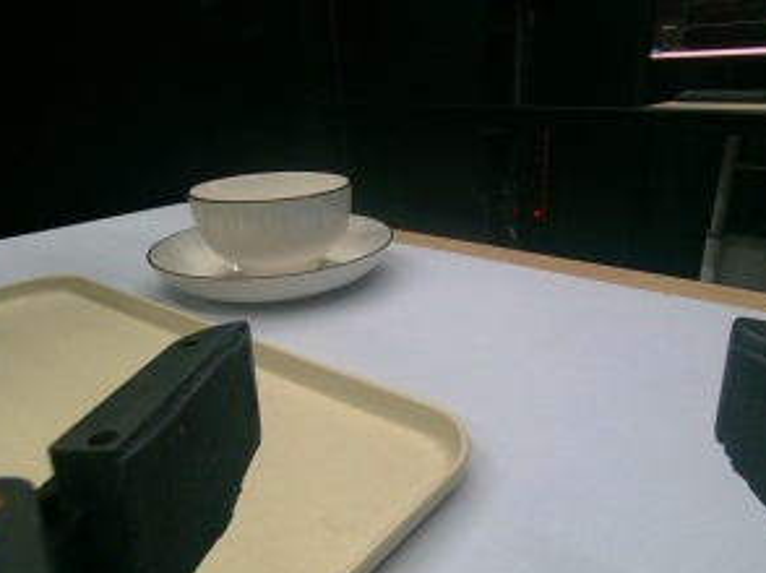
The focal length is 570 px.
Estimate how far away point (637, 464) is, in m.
0.23
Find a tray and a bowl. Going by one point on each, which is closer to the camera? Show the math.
Tray: at (11, 355), depth ≈ 31.9 cm
Bowl: at (269, 214), depth ≈ 37.2 cm
Compare the depths: 31.9 < 37.2
Closer: tray
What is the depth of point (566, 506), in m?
0.21
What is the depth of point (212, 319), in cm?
37.1
